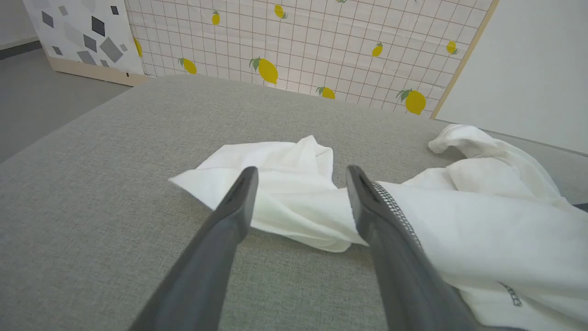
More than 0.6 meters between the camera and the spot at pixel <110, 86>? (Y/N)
Y
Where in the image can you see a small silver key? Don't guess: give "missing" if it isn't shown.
missing
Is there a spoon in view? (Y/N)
N
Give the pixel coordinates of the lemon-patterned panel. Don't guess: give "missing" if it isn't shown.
<275, 46>
